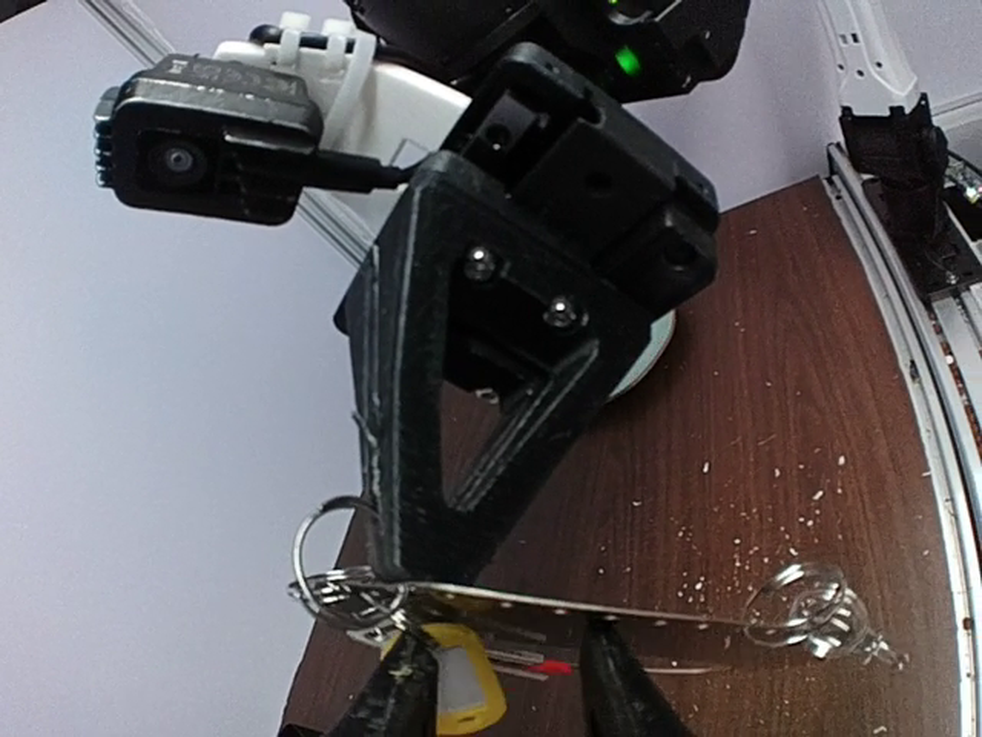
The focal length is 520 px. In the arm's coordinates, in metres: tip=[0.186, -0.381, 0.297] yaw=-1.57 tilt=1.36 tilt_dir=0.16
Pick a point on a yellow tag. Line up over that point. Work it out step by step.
Yellow tag: at (471, 707)
Going straight down, the gripper lands at: (510, 647)
Offset right in the picture: about -0.008 m
Offset up in the picture: about -0.012 m
Picture right, in the arm's axes = (cos(yaw), sin(yaw)) = (cos(-1.57), sin(-1.57)) = (0.001, -1.000)
Picture up, in the arm's axes = (-sin(yaw), cos(yaw)) = (1.000, 0.001)
Move = offset right * picture right + offset up * picture up = -0.008 * (0.001, -1.000) + (-0.012) * (1.000, 0.001) = (-0.012, 0.008) m
New position = tip + move = (0.186, -0.381) + (-0.012, 0.008) = (0.174, -0.373) m
Length of the move = sqrt((-0.012)^2 + 0.008^2) = 0.014 m
Lined up before moving (within 0.02 m)? 0.014 < 0.02, so yes
